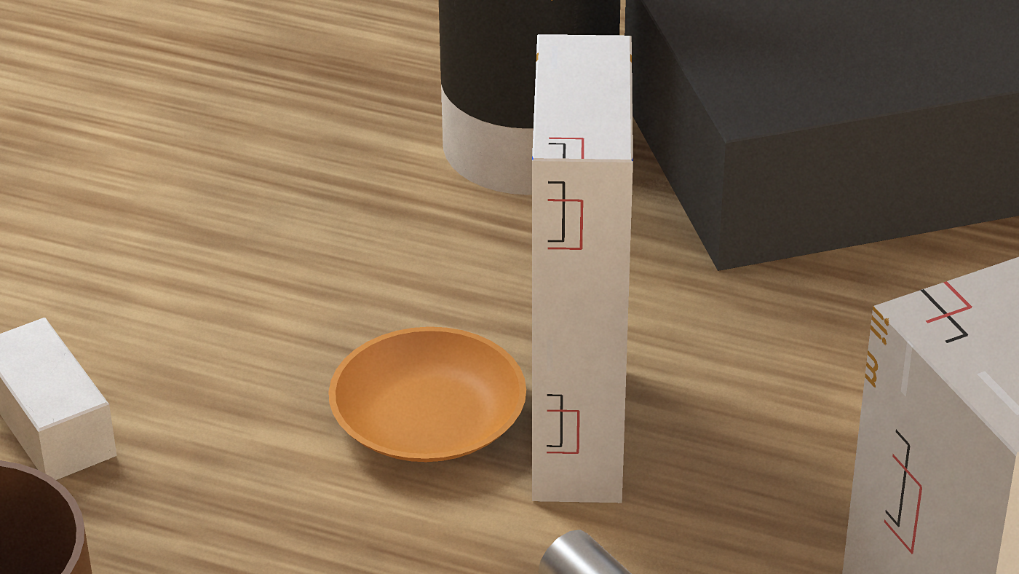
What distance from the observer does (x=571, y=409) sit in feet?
3.284

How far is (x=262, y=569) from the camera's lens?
1.006 metres

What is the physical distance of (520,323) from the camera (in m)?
1.127

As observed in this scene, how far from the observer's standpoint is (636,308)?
113.5 cm

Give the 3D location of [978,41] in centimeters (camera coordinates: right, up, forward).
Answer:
(22.4, 11.7, 116.9)

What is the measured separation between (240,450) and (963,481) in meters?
0.355

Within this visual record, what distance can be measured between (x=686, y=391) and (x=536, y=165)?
20.2 cm

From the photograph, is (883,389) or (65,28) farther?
(65,28)

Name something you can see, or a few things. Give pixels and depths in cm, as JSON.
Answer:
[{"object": "bowl", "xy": [427, 393], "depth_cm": 108.3}, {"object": "block", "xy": [52, 402], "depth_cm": 103.9}]

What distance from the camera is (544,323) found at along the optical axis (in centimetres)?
97.2

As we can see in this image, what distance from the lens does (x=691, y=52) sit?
3.817ft

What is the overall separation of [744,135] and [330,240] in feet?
0.685

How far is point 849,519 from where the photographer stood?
0.921 m

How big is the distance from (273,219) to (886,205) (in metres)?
0.295

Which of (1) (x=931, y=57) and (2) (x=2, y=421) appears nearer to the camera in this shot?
(2) (x=2, y=421)

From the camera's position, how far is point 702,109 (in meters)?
1.133

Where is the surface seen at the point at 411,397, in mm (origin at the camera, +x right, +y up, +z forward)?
(-43, -49, 1082)

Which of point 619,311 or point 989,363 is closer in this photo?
point 989,363
